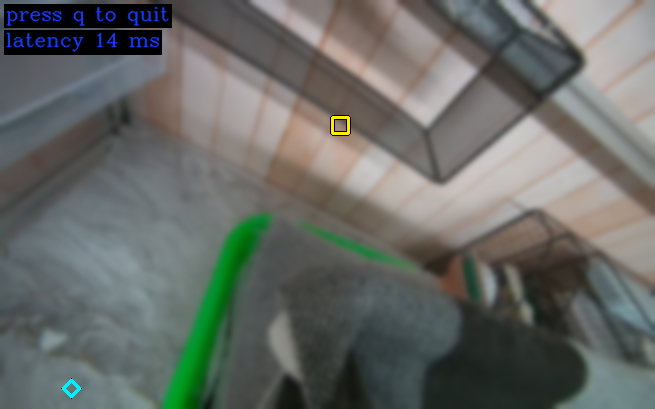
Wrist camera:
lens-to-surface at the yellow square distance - 38.6 centimeters
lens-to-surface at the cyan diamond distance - 22.7 centimeters
